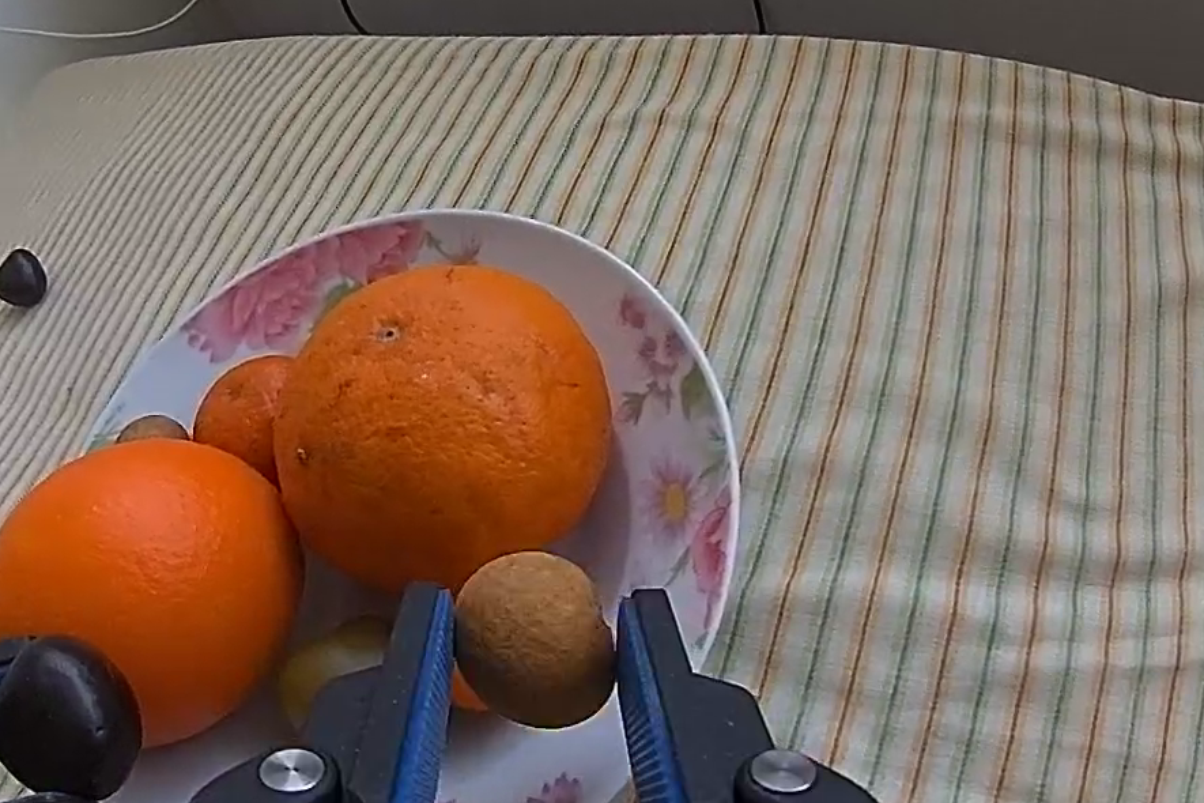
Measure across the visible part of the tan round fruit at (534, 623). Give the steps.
Real size ~ 2.6 cm
Endpoints: (534, 551), (534, 726)
Size in pixels = 726 - 551 = 175 px
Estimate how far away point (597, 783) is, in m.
0.135
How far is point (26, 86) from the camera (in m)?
0.465
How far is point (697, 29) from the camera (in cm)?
44.1
